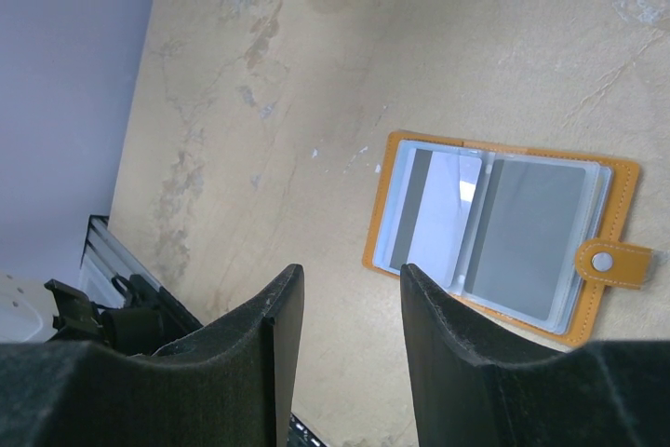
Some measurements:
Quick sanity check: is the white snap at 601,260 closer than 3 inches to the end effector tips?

No

